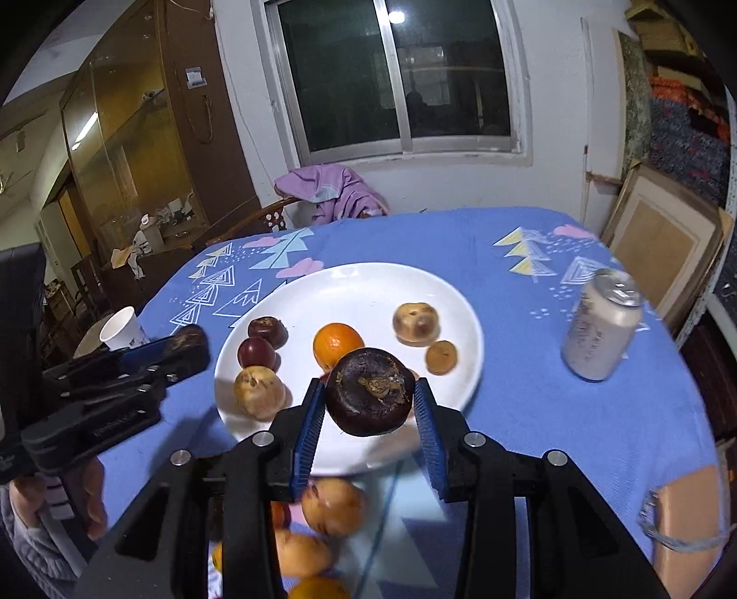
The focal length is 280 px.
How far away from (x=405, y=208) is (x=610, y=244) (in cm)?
103.6

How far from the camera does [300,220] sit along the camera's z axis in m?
1.37

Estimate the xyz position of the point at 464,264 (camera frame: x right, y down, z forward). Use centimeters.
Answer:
(12.9, -6.9, 37.4)

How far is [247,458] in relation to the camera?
66 mm

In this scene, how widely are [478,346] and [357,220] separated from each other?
0.39m

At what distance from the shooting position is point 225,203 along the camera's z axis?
1.13m

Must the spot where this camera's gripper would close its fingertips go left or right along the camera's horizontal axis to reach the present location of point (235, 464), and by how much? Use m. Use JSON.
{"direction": "left", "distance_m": 0.038}

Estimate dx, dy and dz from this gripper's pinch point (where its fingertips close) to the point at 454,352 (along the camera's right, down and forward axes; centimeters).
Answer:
(6.9, -0.4, 10.1)

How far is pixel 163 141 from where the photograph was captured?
86.1 centimetres

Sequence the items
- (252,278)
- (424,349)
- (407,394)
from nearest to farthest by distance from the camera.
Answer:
(407,394) < (424,349) < (252,278)

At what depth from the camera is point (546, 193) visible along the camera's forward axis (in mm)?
1058

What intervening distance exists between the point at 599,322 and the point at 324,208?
1.02 meters

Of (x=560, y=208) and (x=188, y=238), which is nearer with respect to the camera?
(x=188, y=238)

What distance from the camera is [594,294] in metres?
0.18

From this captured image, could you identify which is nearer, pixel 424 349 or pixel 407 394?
pixel 407 394

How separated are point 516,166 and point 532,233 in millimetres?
918

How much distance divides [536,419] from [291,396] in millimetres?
218

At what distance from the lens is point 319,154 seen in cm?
130.9

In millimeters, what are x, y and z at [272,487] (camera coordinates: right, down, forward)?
(-25, 45, 61)

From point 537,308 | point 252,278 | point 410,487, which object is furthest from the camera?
point 252,278

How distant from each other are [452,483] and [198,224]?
1396 mm

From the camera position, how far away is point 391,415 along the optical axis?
11.4cm

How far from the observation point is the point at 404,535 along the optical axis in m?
0.15

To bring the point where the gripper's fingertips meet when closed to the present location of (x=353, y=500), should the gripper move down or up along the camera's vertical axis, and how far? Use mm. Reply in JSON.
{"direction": "down", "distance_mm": 82}

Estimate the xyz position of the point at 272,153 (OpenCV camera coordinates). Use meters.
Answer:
(-0.486, -0.802, 1.194)

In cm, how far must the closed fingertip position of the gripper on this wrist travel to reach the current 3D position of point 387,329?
17.1

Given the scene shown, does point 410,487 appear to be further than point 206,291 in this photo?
No
